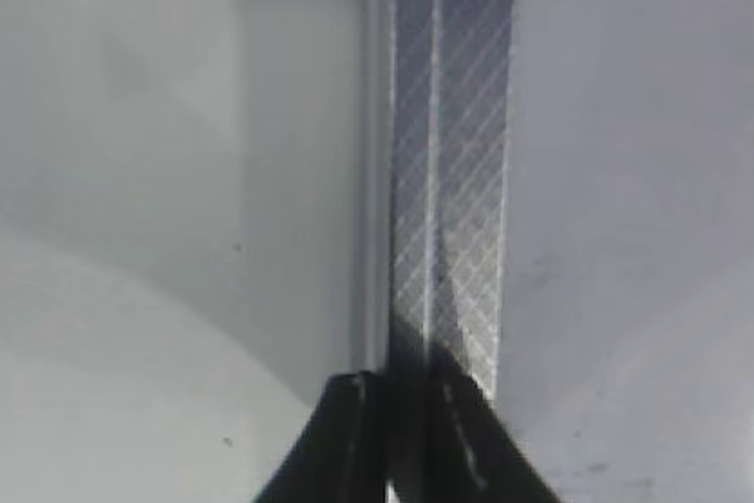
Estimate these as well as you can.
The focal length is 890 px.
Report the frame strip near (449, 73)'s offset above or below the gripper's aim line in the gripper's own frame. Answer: Up: 2.1 inches
